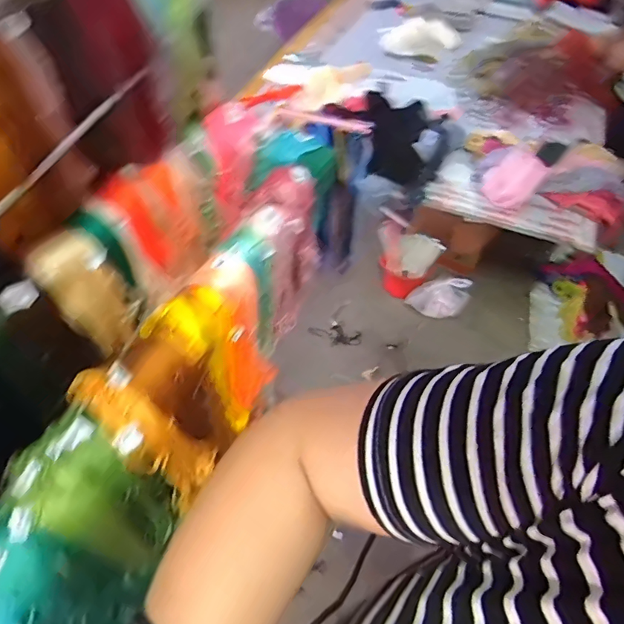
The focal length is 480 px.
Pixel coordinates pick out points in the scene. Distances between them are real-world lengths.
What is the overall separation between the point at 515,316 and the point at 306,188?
149.5 centimetres

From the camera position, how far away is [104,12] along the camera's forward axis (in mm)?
488

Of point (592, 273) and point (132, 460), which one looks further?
point (592, 273)

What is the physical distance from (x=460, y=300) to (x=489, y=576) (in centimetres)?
166.6

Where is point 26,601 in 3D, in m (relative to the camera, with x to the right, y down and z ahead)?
(-0.229, 0.232, 0.382)

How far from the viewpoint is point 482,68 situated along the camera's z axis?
6.159 feet

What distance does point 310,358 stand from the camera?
5.911 ft

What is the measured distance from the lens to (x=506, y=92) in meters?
1.732

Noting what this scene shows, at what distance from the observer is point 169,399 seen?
19.64 inches

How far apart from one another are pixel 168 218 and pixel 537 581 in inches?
23.81

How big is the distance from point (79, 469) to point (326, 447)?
25.6 centimetres

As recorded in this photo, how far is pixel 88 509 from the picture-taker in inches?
16.92

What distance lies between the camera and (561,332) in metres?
1.898

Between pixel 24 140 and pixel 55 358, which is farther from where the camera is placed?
pixel 55 358

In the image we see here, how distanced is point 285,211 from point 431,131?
1038 millimetres

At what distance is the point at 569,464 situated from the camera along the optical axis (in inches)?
7.97

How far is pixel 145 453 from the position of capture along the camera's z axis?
46.6cm

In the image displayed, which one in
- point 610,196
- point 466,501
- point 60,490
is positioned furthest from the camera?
point 610,196

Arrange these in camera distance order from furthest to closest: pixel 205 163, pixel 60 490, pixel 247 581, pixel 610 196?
pixel 610 196 > pixel 205 163 > pixel 60 490 > pixel 247 581

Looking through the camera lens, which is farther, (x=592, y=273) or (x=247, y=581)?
(x=592, y=273)

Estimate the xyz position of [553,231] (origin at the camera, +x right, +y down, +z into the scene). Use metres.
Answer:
(0.697, -0.232, 1.372)

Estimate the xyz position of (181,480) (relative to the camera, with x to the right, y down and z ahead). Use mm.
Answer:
(-148, 190, 539)

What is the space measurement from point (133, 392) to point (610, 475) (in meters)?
0.405
